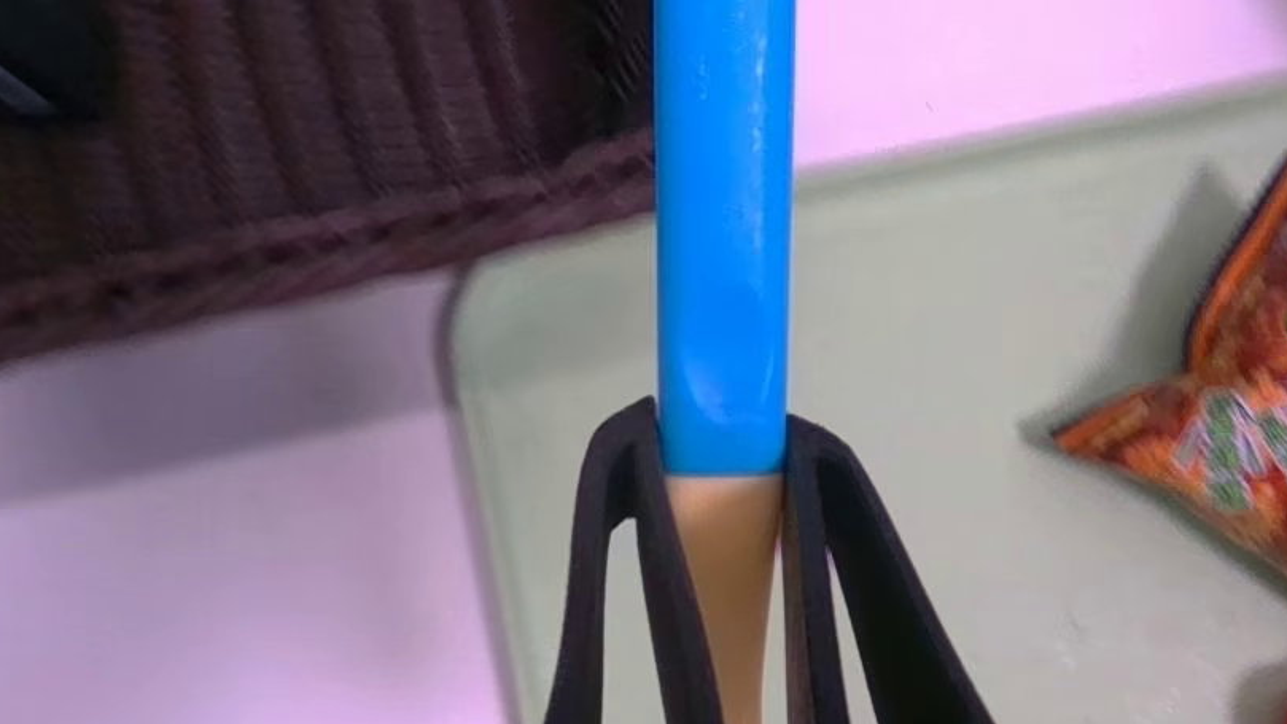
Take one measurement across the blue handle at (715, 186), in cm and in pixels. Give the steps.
True span ≈ 1.3 cm
Edges: (657, 186), (791, 186)
Apparent span = 791 − 657 = 134 px
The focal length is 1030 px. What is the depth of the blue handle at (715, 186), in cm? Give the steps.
Depth = focal length × true span / apparent span = 1030 × 1.3 / 134 = 10.0 cm
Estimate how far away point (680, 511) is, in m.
0.112
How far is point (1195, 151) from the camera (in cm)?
30.4
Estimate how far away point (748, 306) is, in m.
0.104
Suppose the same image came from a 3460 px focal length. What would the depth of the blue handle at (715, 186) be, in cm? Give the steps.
Depth = focal length × true span / apparent span = 3460 × 1.3 / 134 = 33.6 cm
